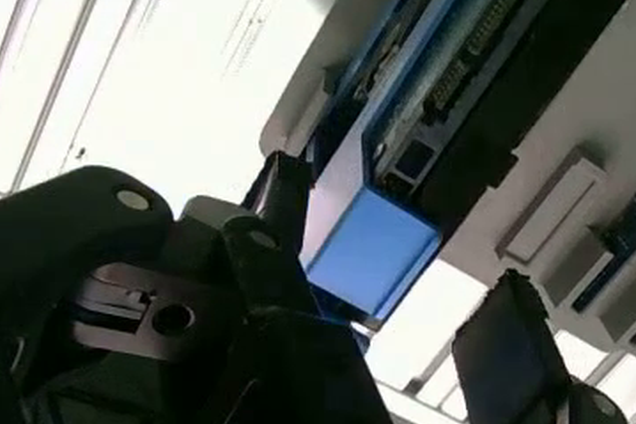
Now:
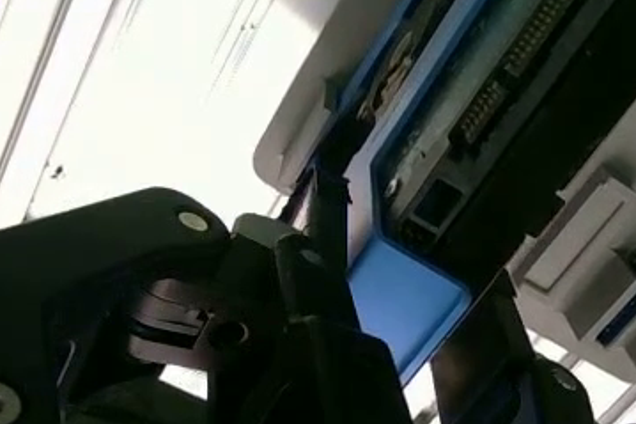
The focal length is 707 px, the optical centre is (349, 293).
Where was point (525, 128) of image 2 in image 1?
[483, 97]
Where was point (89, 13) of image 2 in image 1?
[112, 9]
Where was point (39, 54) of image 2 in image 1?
[67, 46]
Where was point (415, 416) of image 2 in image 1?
[400, 387]
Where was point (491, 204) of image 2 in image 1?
[457, 160]
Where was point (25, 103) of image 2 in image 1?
[53, 91]
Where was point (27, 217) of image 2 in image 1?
hidden
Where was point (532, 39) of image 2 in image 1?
[488, 25]
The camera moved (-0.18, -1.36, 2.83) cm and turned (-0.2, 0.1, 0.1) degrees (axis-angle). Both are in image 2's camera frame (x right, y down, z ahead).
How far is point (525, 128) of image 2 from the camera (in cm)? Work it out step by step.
Match in image 1: (483, 97)
Lens distortion: small
With the camera's turn undone = (483, 97) rotated by (0.2, -0.1, -0.1) degrees = (482, 94)
Disparity in x = 482 - 525 = -43 px
Pixels from centre = 482 - 349 = 133 px
Depth = (focal length * move right - pixels from centre * move ahead) / disparity = (707 * (-0.18) - 133 * 2.83) / (-43) = (-127.26 - 376.39) / (-43) = -503.65 / (-43) = 11.7 cm
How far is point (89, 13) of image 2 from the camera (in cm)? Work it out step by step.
Match in image 1: (112, 9)
Lens distortion: small
With the camera's turn undone = (112, 9) rotated by (0.2, -0.1, -0.1) degrees = (110, 6)
Disparity in x = 110 - 89 = 21 px
Pixels from centre = 110 - 349 = -239 px
Depth = (focal length * move right - pixels from centre * move ahead) / disparity = (707 * (-0.18) - (-239) * 2.83) / 21 = (-127.26 - (-676.37)) / 21 = 549.11 / 21 = 26.1 cm
